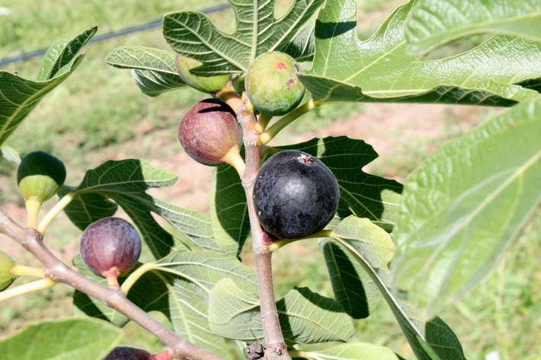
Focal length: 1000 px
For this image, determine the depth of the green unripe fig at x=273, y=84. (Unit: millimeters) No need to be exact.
Around 524 millimeters.
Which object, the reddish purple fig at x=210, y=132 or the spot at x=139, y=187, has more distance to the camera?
The spot at x=139, y=187.
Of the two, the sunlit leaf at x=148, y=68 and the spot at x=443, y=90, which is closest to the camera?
The spot at x=443, y=90.
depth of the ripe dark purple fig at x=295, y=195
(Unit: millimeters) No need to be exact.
Around 518 millimeters.
